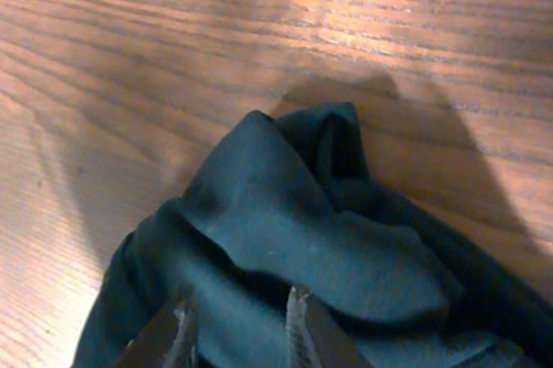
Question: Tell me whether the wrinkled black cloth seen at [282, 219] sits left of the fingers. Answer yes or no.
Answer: no

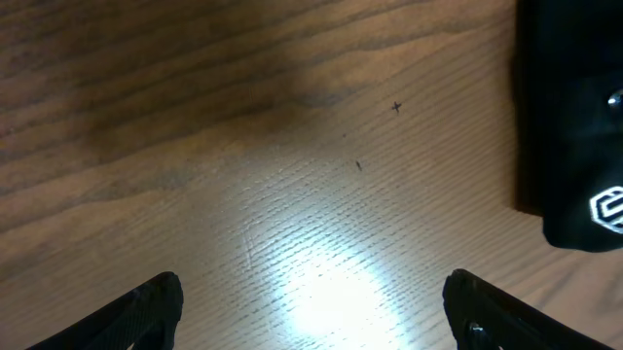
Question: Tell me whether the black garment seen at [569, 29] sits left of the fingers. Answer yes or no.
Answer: no

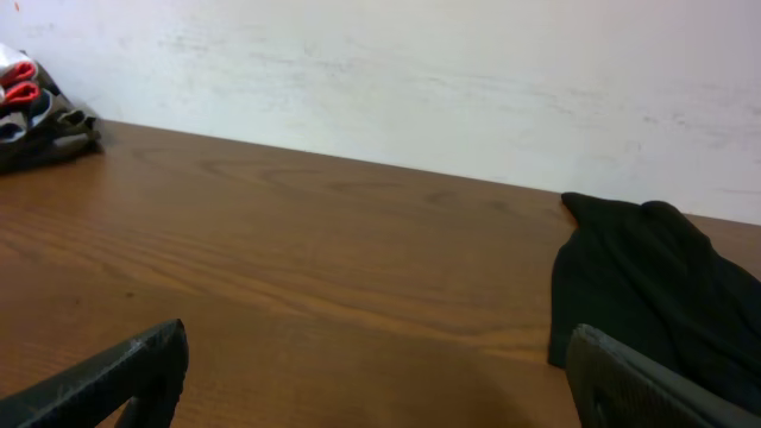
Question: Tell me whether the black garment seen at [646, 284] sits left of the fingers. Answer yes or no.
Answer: no

